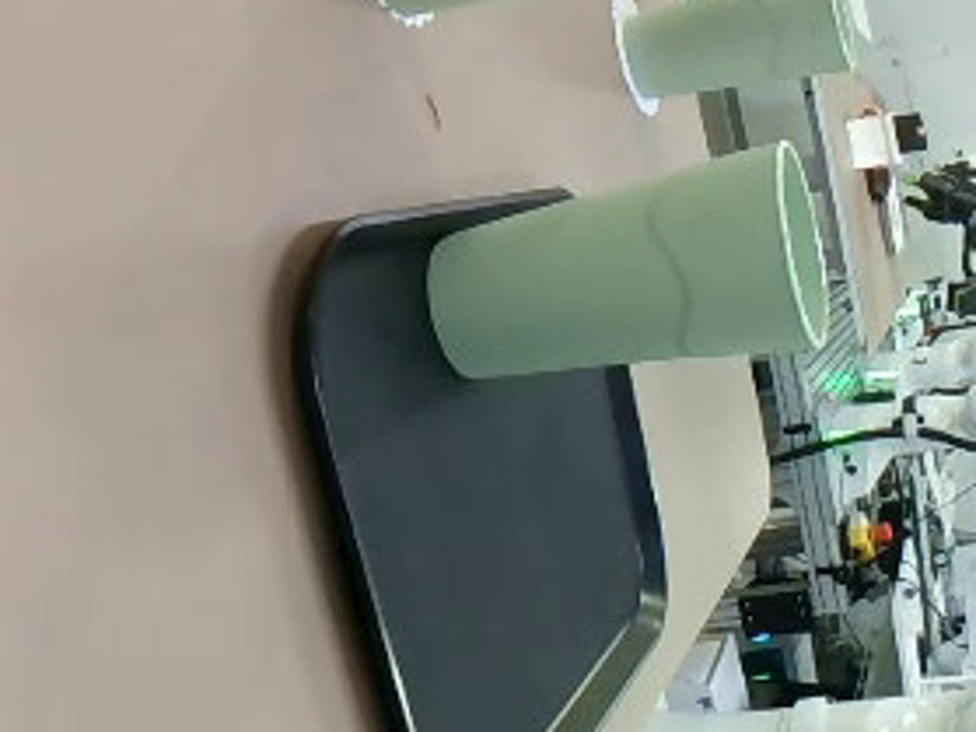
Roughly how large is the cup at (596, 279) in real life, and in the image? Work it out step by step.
Physical size ≈ 16.8 cm
Opposite edges: (432, 305), (819, 244)
Apparent size = sqrt((819 - 432)^2 + (305 - 244)^2) = 392 px
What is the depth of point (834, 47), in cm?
83.6
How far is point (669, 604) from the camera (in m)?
0.813
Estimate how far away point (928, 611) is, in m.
2.862
